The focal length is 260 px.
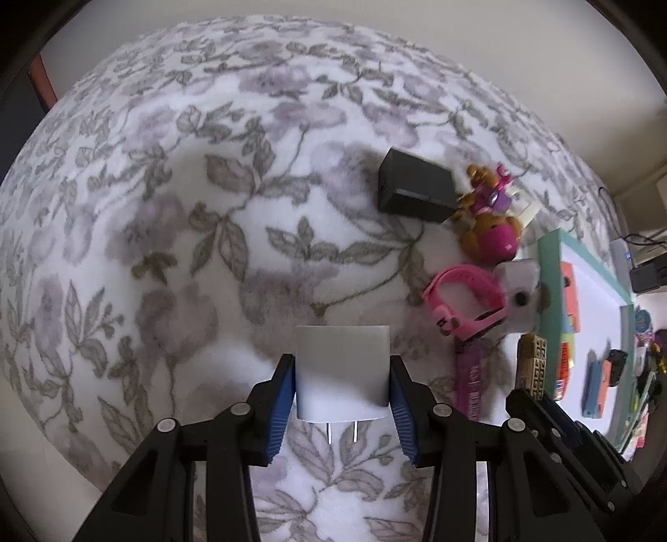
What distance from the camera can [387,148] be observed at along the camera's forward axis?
0.607ft

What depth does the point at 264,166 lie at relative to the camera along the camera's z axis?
163mm

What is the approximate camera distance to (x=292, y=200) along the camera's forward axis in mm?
161

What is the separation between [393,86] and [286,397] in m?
0.304

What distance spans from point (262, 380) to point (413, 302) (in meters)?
0.104

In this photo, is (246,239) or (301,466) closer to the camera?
(301,466)

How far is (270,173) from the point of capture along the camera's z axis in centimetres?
16.3

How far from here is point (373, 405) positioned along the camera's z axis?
0.340ft

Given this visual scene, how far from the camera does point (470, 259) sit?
0.573 ft

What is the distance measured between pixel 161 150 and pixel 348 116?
16.6 centimetres

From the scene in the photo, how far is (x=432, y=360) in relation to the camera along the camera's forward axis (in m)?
0.153

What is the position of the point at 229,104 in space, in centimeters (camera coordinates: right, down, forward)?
(-9.9, -17.3, 17.3)

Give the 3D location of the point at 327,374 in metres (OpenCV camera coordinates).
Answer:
(-0.004, 0.034, 0.103)

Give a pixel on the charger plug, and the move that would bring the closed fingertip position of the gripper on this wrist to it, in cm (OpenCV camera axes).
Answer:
(342, 371), offset (0.2, -0.2, -2.7)

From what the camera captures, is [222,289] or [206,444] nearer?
[206,444]

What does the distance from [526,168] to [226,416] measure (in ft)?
1.177

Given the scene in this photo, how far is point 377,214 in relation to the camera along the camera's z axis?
0.554 feet
